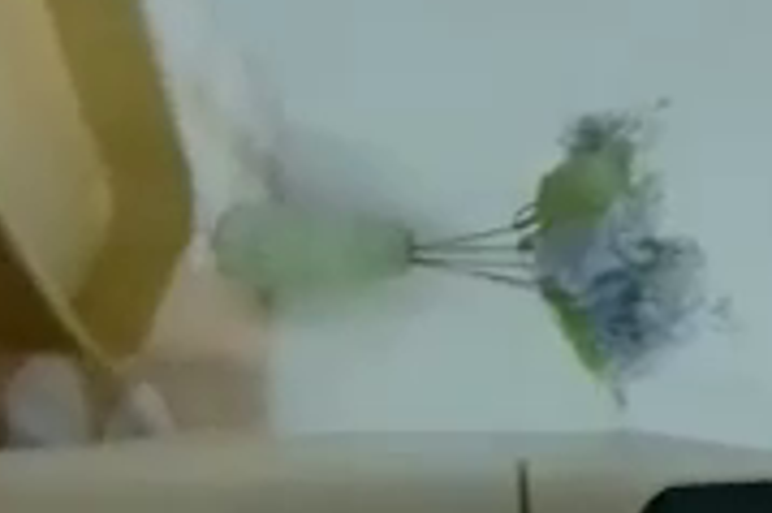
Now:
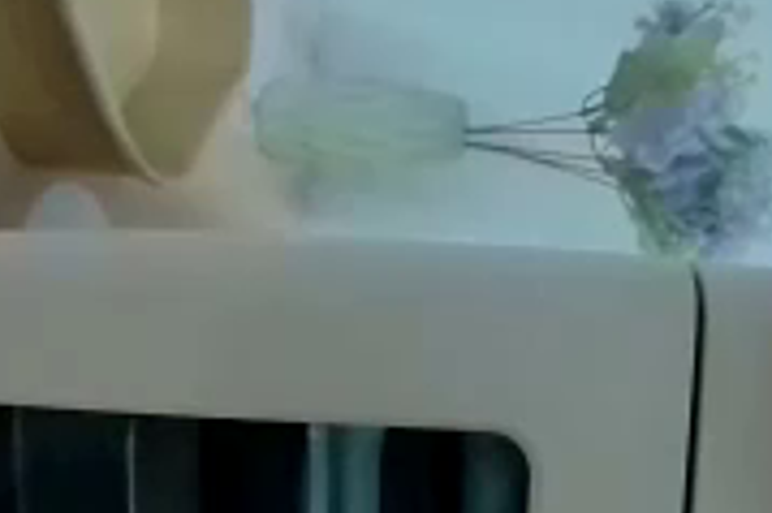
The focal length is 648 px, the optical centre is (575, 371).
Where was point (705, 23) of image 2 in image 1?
[615, 144]
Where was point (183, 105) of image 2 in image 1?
[134, 286]
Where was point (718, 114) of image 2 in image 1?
[636, 227]
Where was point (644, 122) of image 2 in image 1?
[563, 246]
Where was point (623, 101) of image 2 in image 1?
[546, 221]
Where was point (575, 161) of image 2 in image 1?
[512, 274]
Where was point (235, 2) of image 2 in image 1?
[175, 174]
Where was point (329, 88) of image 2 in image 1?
[281, 215]
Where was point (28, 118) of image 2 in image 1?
out of view
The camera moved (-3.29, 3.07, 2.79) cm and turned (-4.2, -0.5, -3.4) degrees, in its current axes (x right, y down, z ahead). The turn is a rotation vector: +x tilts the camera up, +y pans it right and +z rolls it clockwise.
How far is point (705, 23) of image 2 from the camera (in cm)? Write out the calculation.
Match in image 1: (615, 144)
Lens distortion: too large to triangulate
Depth ≈ 30.7 cm
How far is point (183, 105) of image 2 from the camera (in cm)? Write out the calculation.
Match in image 1: (134, 286)
Lens distortion: too large to triangulate
Depth ≈ 21.1 cm
